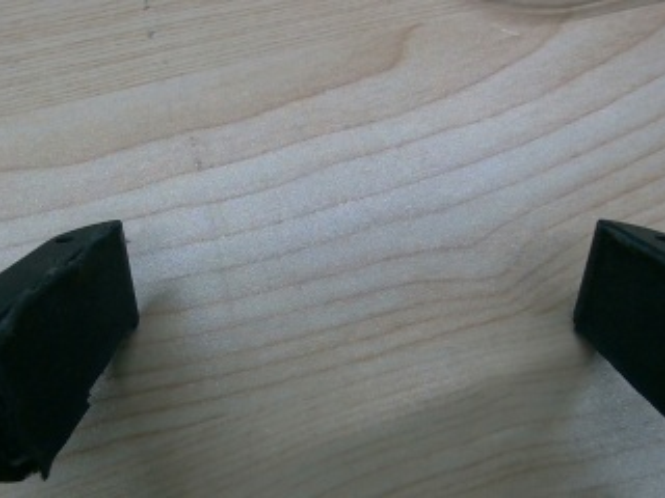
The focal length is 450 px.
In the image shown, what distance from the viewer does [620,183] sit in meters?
0.11

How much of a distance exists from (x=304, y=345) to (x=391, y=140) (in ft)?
0.18

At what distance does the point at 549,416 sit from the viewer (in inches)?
3.47

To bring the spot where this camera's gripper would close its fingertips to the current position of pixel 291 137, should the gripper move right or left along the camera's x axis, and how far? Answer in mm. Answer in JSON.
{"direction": "left", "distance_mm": 18}

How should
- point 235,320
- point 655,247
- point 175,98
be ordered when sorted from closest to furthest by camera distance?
point 655,247 → point 235,320 → point 175,98

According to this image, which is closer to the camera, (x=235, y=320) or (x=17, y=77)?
(x=235, y=320)

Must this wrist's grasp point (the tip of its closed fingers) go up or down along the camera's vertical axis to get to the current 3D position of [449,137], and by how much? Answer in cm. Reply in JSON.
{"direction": "up", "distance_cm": 3.4}

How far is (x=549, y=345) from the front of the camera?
0.09 metres

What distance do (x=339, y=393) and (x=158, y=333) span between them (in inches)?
1.52

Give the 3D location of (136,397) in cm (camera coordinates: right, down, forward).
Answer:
(-3.8, 2.9, 8.6)

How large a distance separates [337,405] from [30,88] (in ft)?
0.36

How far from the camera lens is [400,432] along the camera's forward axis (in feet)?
0.28

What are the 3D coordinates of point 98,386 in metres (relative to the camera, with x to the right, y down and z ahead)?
(-0.046, 0.027, 0.086)

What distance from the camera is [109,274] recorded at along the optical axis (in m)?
0.07

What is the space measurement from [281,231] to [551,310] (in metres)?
0.06

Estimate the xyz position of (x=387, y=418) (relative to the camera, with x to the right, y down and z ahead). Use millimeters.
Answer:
(11, 33, 87)

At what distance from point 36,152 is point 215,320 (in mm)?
62

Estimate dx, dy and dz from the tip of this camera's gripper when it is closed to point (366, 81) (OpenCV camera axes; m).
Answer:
(0.001, -0.050, 0.005)

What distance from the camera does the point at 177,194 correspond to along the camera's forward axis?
0.338ft

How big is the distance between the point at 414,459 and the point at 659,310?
4.8cm

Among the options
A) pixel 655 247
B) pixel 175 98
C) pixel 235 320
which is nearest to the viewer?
pixel 655 247

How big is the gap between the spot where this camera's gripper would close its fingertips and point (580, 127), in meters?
0.07

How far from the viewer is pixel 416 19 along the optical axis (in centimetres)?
12.7

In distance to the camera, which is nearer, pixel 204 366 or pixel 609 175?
pixel 204 366

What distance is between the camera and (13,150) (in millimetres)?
106

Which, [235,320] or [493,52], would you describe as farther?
[493,52]

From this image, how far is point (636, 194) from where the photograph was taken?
4.26 inches
